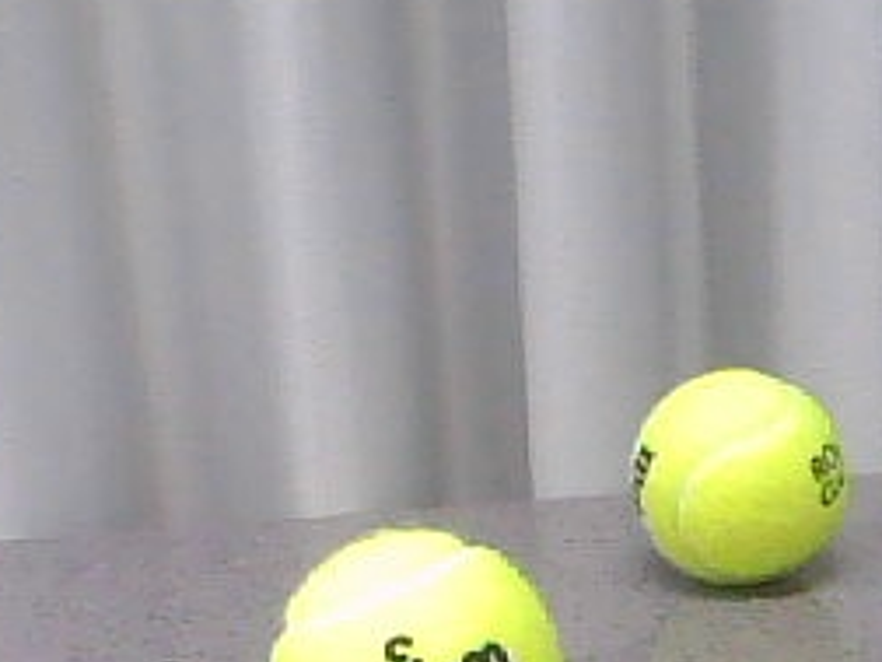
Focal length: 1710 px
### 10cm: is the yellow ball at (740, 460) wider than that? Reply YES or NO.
NO

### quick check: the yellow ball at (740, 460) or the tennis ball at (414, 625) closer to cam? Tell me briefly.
Should be the tennis ball.

